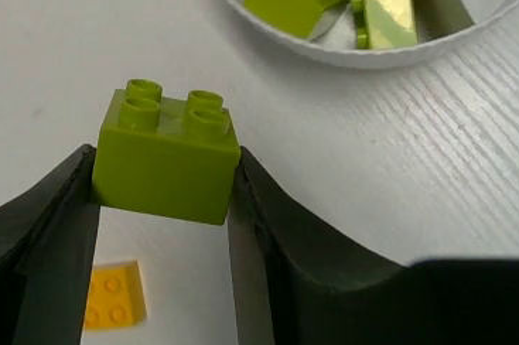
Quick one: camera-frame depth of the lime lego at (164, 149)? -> Approximately 12.2 cm.
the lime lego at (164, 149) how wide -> Probably around 3.1 cm.
